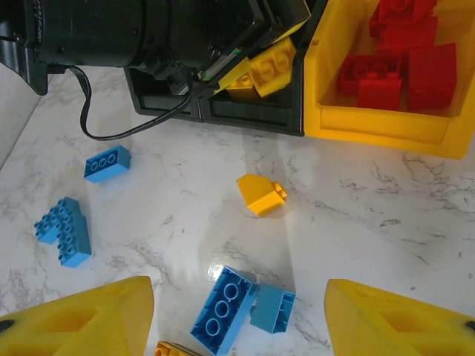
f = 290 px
Prompt: A person facing the same way as the camera: which side of the light blue lego at (x=111, y=163) is the studded yellow lego at (x=271, y=68) on for them, right or left? Answer in JSON.
Response: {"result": "right"}

Prompt: Splitting the photo down the middle, which half would be wrong to throw away if the light blue lego at (x=111, y=163) is needed, right or left? Answer in JSON.
Response: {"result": "left"}

